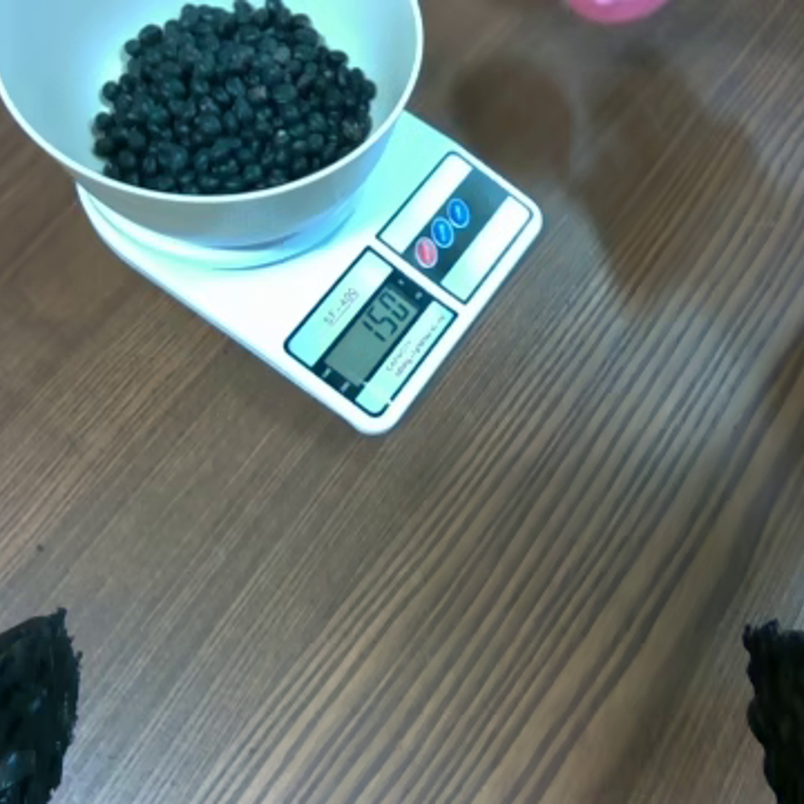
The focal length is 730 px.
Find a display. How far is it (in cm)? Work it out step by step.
Position in the image: (378, 327)
Edge pixels: (342, 373), (405, 295)
Apparent size = √((405 - 342)² + (373 - 295)²) = 100 px
Real size ≈ 4.9 cm
Depth = focal length · real size / apparent size = 730 · 4.9 / 100 = 35.8 cm
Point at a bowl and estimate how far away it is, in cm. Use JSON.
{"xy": [56, 41], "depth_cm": 30.5}
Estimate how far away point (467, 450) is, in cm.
34.6
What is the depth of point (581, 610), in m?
0.33
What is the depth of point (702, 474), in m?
0.36
